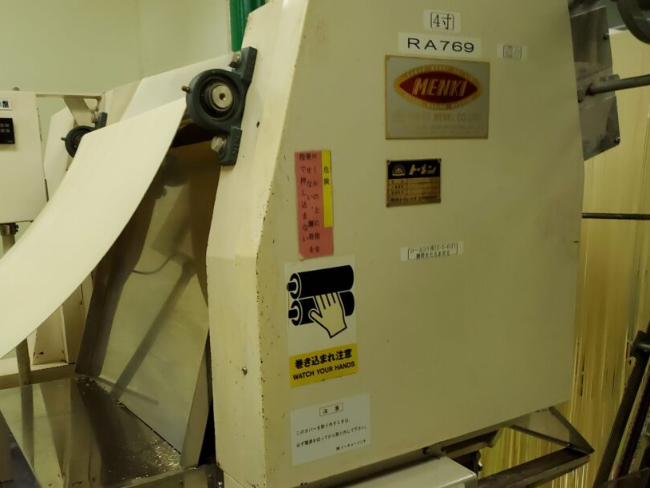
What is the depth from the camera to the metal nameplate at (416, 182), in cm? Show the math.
Edges: (386, 182), (441, 182)
Physical span across the line of sight ≈ 7.1 cm
Span in the image = 441 − 386 = 55 px
Focal length ≈ 600 px
Depth = focal length × physical span ÷ span in the image = 600 × 7.1 ÷ 55 = 77.5 cm
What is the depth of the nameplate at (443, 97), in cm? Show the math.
Edges: (385, 97), (489, 97)
Physical span across the line of sight ≈ 13.5 cm
Span in the image = 489 − 385 = 104 px
Depth = focal length × physical span ÷ span in the image = 600 × 13.5 ÷ 104 = 77.9 cm
